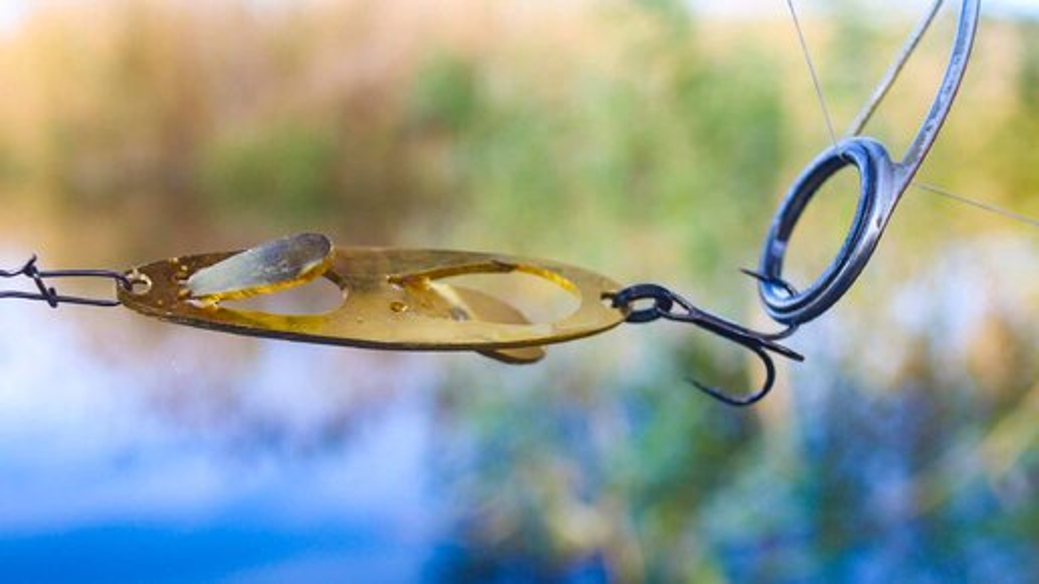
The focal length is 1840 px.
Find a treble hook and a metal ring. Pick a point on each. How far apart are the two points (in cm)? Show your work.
Treble hook: at (711, 325), depth ≈ 23.9 cm
Metal ring: at (854, 240), depth ≈ 22.1 cm
Offset in the image plane ≈ 1.8 cm
Depth offset = 23.9 - 22.1 = 1.8 cm
Straight-line distance = √(offset in the image plane² + depth offset²) = √(1.8² + 1.8²) = 2.5 cm
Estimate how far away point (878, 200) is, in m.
0.220
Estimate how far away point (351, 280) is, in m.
0.239
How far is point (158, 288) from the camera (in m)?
0.228
